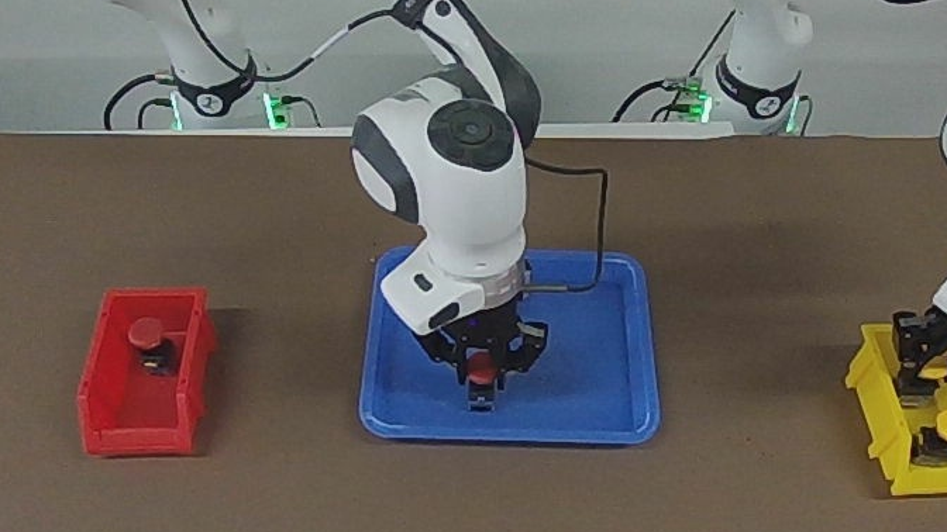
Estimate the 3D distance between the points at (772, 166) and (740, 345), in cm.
30.8
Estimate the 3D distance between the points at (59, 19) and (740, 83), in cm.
136.7
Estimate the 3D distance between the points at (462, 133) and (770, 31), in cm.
72.7
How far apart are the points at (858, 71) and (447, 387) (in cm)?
147.2
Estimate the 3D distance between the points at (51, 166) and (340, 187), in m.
0.401
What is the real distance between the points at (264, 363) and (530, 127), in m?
0.445
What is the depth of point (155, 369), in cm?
99.0
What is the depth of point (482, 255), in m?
0.729
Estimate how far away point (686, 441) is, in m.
0.968
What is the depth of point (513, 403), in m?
0.991
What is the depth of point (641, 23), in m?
1.852
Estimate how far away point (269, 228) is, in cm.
113.6
